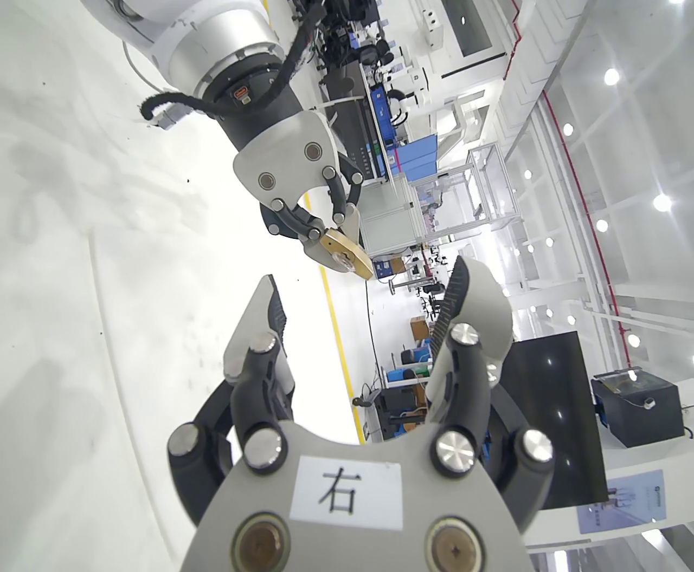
(1) Is the distance from the camera to the spot at 320,387 greater than the distance to the spot at 156,413?
Solution: Yes
(2) From where the camera stands, is the spot at 337,36 or the spot at 118,134 closer?
Solution: spot at 118,134
(3) camera distance: the spot at 165,343 less than the spot at 576,76?
Solution: Yes
(4) How far is the spot at 368,134 from where the picture was taken (cm)? Just the number.
Solution: 347.2
(5) Please give distance of the spot at 118,134 from the spot at 337,36. (Unit: cm) Just the number.
Solution: 567.3
